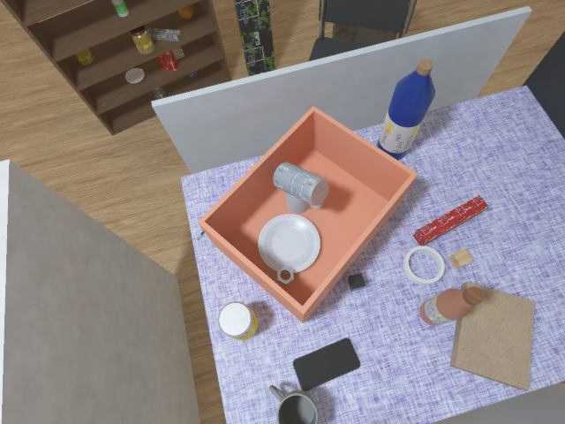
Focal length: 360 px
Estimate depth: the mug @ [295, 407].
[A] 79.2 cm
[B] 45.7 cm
A

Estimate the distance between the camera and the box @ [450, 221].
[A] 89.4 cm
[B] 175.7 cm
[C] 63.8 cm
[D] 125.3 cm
A

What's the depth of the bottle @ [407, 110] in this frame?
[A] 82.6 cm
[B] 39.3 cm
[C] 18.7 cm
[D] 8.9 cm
A

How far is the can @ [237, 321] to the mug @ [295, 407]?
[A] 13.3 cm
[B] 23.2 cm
B

